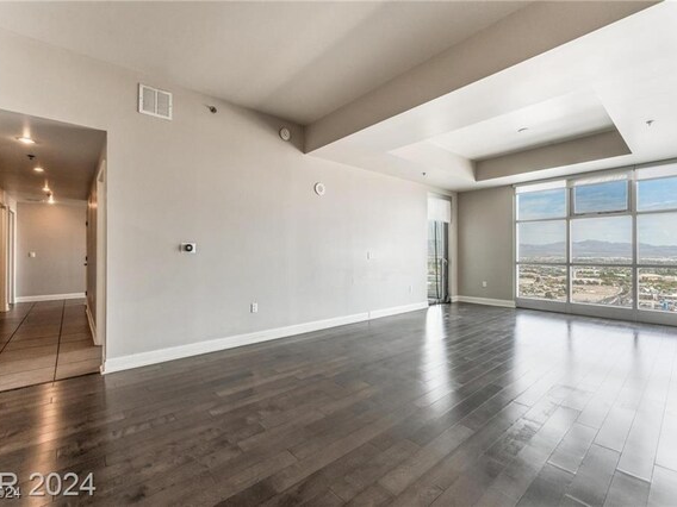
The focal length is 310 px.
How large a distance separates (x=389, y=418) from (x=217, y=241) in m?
2.85

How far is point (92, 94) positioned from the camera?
120 inches

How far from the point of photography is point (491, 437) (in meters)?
2.08

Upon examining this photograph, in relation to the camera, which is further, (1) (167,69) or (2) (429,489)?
(1) (167,69)

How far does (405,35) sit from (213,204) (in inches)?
109

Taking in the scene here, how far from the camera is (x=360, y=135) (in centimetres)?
401

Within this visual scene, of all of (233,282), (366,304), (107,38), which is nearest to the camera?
(107,38)

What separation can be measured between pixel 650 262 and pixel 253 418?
22.8 feet

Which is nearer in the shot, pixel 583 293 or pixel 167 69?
pixel 167 69

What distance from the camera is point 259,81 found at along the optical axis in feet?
11.4

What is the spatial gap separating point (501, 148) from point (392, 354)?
4.59 m

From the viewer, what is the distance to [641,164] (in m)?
5.52

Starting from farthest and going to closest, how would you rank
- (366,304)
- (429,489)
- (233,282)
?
(366,304) > (233,282) > (429,489)

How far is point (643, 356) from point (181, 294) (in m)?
5.53

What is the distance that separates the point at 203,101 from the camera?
375cm

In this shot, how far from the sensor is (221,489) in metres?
1.60

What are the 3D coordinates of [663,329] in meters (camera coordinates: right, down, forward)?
(5.23, 1.22, 5.05)

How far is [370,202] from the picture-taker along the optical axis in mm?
5895

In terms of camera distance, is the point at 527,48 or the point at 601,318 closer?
the point at 527,48

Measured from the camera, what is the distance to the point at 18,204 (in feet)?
24.2

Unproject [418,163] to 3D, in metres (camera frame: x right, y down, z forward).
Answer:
(1.46, -1.64, 5.66)

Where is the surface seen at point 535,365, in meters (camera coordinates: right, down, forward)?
(2.16, 1.24, 3.41)

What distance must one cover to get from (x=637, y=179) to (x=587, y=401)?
5143 mm
